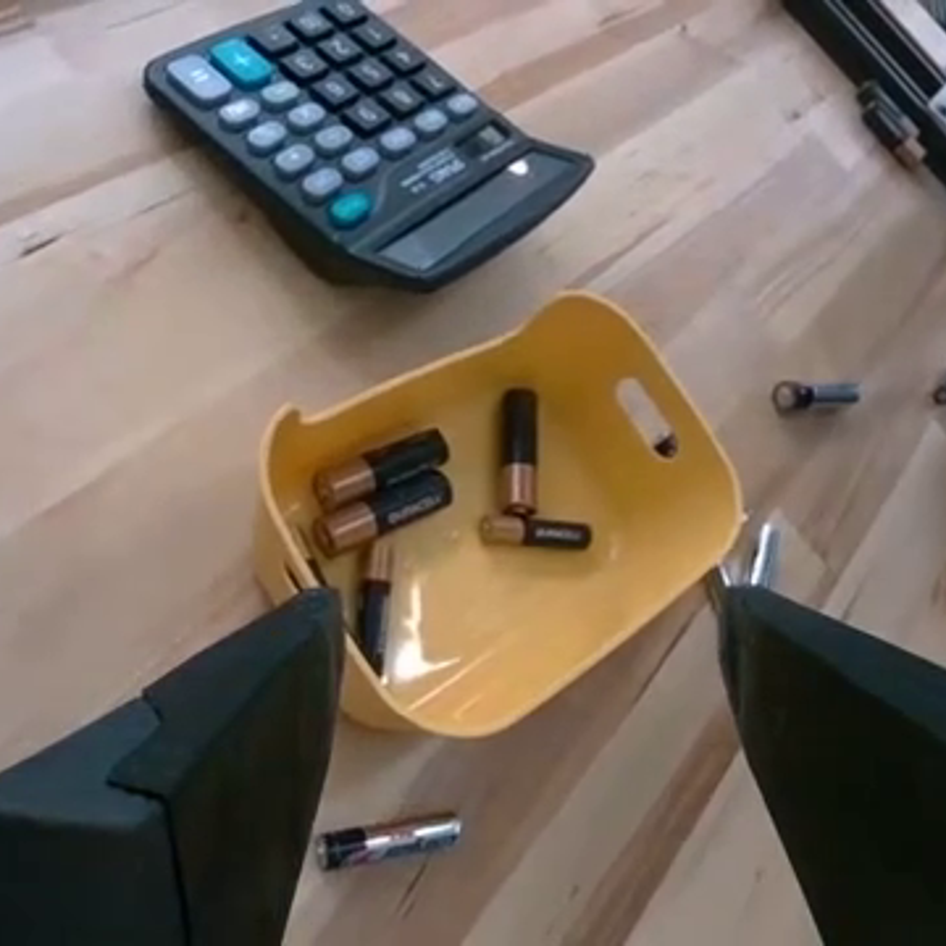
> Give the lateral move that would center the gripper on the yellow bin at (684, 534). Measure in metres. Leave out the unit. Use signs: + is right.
0.066
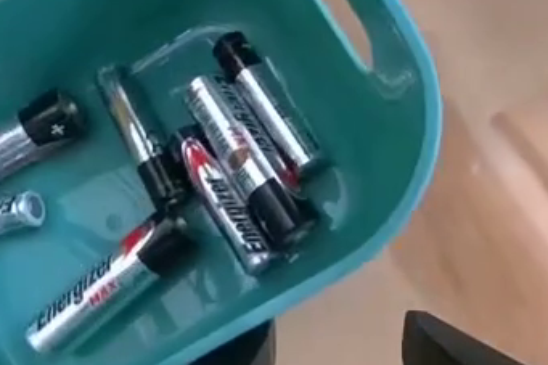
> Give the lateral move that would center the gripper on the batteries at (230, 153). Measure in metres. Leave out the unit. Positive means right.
-0.027
